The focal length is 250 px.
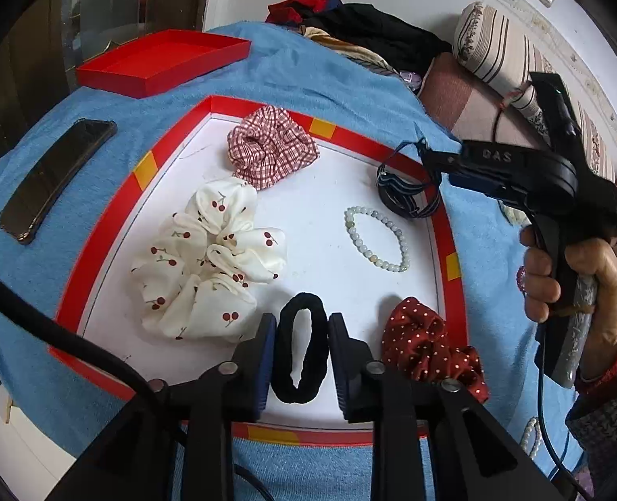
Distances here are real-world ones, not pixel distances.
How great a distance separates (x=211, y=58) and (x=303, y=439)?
44.7cm

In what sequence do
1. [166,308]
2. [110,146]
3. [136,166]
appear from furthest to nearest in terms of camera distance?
[110,146] → [136,166] → [166,308]

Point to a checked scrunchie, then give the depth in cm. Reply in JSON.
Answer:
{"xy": [272, 147], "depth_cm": 18.0}

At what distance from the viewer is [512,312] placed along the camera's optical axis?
0.234 m

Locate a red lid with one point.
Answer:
(160,63)

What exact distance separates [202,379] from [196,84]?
0.346 m

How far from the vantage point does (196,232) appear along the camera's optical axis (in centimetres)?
12.6

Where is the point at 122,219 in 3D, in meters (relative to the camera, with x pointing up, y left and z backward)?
(0.022, 0.127, -0.134)

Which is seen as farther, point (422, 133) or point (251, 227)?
point (422, 133)

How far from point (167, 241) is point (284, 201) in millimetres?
98

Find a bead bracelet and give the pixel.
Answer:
(376, 238)

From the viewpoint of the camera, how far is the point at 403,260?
0.199 meters

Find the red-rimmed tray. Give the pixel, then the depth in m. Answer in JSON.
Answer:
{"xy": [101, 244], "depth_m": 0.114}

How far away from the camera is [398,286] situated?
0.184 meters

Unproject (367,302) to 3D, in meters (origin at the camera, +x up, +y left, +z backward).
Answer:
(-0.036, -0.042, -0.168)

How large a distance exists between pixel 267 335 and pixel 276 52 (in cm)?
48.4

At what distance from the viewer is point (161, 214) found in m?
0.153

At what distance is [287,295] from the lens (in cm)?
15.2

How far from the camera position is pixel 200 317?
0.341 feet

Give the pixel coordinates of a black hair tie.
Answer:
(301, 349)

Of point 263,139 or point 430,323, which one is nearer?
point 430,323

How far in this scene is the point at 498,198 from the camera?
18.9cm

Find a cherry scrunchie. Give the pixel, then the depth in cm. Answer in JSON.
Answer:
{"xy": [209, 264], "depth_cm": 12.3}
